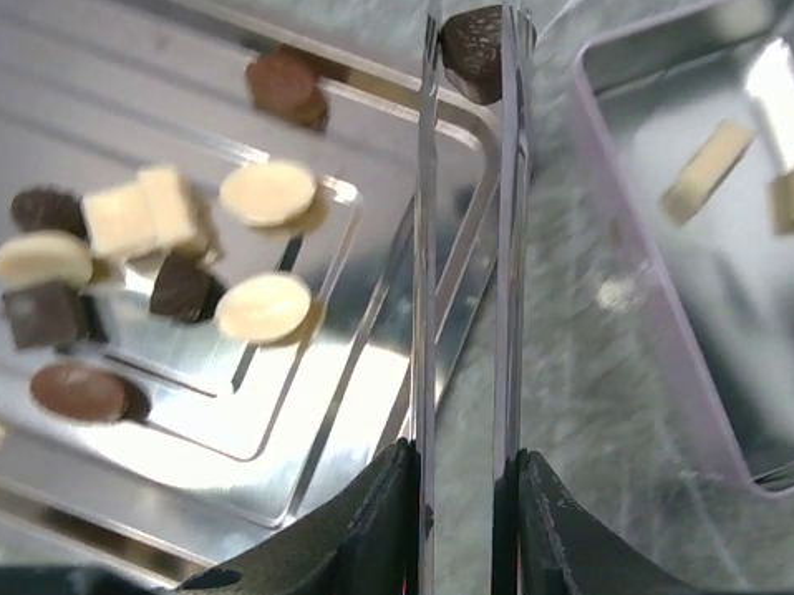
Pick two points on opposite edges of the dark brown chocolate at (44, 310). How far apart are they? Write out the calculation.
Physical size ≈ 2.6 cm
Edges: (38, 285), (53, 345)
Apparent size = √((53 − 38)² + (345 − 285)²) = 62 px
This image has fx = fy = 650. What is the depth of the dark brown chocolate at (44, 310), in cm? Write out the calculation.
Depth = focal length × physical size ÷ apparent size = 650 × 2.6 ÷ 62 = 27.3 cm
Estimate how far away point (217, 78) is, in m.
0.298
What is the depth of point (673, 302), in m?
0.241
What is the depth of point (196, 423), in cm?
28.4
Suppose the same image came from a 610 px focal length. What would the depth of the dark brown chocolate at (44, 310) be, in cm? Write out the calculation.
Depth = focal length × physical size ÷ apparent size = 610 × 2.6 ÷ 62 = 25.6 cm
